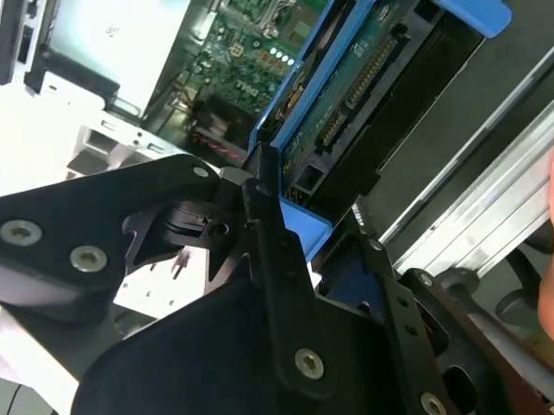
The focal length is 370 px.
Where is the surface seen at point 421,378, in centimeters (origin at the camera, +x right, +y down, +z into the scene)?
(3.0, 3.6, 7.7)

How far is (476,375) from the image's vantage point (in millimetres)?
96

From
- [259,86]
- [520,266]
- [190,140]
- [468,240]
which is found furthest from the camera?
[520,266]

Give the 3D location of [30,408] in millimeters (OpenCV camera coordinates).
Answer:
(-765, 622, 1134)

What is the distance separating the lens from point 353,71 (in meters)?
0.122

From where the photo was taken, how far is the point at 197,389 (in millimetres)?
62

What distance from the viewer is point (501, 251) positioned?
57.6 centimetres

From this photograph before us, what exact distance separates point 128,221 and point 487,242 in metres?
0.599

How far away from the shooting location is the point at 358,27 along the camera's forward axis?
0.431ft

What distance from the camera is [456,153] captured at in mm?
301

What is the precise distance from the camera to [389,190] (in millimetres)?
386

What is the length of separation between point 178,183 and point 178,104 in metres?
0.297

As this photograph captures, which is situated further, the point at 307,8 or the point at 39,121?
the point at 39,121

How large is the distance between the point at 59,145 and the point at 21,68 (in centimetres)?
23.0

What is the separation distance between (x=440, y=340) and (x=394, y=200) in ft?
0.864

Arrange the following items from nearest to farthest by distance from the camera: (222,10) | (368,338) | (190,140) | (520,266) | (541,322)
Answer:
(368,338) → (190,140) → (222,10) → (541,322) → (520,266)

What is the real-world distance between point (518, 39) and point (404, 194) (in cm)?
16.2

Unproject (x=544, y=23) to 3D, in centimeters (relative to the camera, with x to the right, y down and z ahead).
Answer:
(21.0, -14.5, 28.7)

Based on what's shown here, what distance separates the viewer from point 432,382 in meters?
0.077

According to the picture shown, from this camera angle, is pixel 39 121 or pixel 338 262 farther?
pixel 39 121

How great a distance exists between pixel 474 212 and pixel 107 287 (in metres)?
0.568

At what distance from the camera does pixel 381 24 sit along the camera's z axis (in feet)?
0.383

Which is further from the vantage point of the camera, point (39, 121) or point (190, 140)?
point (39, 121)
